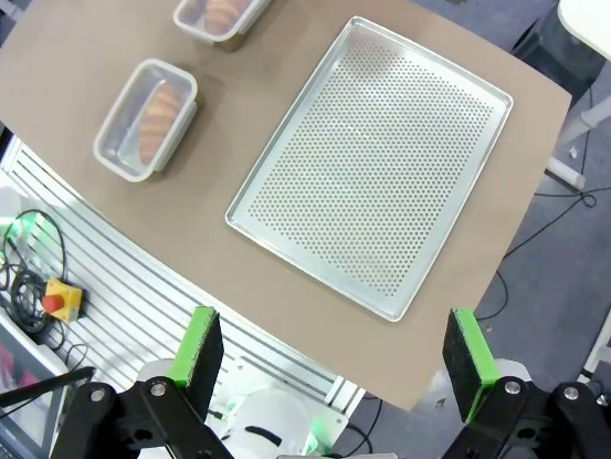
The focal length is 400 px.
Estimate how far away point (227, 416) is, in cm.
64.7
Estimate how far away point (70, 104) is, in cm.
65.8
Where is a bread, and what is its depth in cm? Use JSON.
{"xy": [162, 110], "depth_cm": 59.8}
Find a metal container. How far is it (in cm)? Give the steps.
Pixel: (354, 194)
Opposite edges: (286, 114), (459, 213)
Apparent size = sqrt((459 - 286)^2 + (213 - 114)^2) = 199 px
Actual size ≈ 31.0 cm
Depth = focal length * actual size / apparent size = 400 * 31.0 / 199 = 62.3 cm
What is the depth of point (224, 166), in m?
0.621
